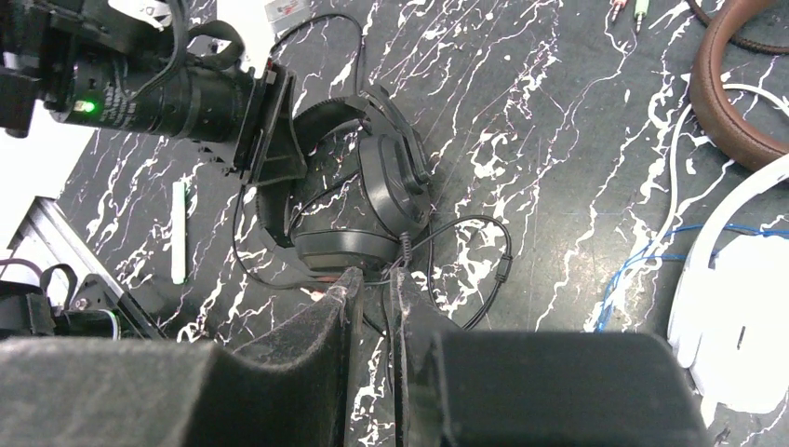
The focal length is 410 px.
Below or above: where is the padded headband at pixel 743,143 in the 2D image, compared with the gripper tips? Above.
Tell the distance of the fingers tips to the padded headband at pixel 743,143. 0.248 metres.
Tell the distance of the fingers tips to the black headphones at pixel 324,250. 0.134 metres.
